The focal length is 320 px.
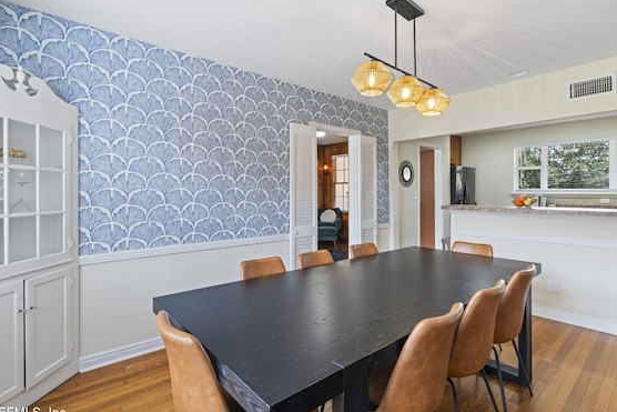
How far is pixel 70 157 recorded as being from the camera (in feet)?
7.33

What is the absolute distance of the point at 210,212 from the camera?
3045 mm

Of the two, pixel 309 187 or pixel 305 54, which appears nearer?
pixel 305 54

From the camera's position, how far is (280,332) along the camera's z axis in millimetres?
1243

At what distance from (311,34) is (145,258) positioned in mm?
2276

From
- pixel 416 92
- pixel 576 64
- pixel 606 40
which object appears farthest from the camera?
pixel 576 64

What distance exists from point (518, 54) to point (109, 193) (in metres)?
3.72

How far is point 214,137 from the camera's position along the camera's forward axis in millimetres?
3038

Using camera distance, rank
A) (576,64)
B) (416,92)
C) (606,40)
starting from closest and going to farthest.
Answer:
(416,92), (606,40), (576,64)

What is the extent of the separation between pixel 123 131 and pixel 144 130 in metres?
0.16

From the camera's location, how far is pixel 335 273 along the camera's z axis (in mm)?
2175

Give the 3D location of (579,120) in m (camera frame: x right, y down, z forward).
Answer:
(4.08, -1.30, 4.95)

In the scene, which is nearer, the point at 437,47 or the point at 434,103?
the point at 434,103

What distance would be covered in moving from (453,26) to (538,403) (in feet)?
8.59

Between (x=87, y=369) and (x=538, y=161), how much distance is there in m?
6.83

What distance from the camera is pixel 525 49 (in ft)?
9.24

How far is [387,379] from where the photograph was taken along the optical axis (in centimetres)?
152

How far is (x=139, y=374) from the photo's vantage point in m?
2.37

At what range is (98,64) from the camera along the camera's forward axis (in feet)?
7.83

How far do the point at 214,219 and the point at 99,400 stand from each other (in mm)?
1578

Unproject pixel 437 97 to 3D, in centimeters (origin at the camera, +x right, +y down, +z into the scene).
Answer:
(89, -75, 223)

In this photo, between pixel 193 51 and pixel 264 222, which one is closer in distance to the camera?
pixel 193 51

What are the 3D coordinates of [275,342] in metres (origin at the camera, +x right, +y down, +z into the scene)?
(-0.12, 0.49, 1.16)
